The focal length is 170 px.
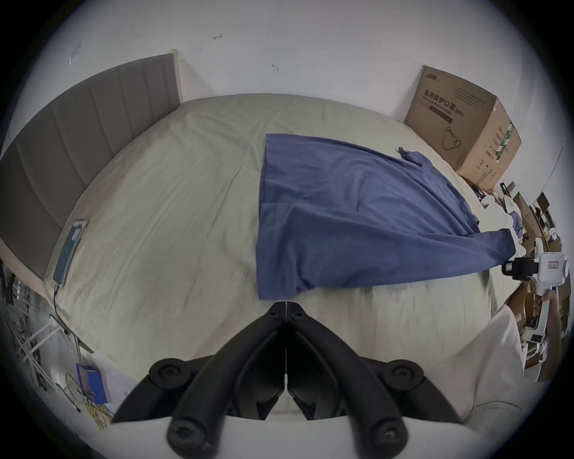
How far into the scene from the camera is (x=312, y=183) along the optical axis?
292 mm

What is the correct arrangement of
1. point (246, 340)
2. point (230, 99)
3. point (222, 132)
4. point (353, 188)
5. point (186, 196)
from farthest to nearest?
1. point (230, 99)
2. point (222, 132)
3. point (353, 188)
4. point (186, 196)
5. point (246, 340)

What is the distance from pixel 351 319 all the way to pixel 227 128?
1.752ft

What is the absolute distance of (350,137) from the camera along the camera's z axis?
1.473ft

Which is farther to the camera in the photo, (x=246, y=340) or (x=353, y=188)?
(x=353, y=188)

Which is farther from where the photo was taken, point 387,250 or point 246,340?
point 387,250

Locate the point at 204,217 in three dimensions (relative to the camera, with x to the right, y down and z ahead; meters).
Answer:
(-0.124, -0.019, 0.234)

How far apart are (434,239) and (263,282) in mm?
312

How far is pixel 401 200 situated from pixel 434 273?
164 millimetres

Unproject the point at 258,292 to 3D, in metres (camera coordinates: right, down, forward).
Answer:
(-0.032, 0.069, 0.179)

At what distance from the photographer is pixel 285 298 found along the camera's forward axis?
0.179 m

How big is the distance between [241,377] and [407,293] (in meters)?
0.240

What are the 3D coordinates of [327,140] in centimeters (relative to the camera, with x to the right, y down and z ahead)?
(10.5, -23.4, 39.4)

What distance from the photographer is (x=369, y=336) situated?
0.519ft

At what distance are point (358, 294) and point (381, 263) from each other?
2.35 inches

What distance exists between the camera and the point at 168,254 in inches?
7.65

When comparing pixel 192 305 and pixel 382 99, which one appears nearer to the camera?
pixel 192 305

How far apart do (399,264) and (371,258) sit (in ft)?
0.167

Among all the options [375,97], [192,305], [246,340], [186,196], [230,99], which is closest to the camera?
[246,340]

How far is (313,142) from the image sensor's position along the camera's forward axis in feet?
1.256

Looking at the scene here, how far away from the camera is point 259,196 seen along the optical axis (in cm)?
26.5

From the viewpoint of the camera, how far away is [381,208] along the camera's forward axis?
0.908 feet

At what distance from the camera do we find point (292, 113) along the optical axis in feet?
1.749
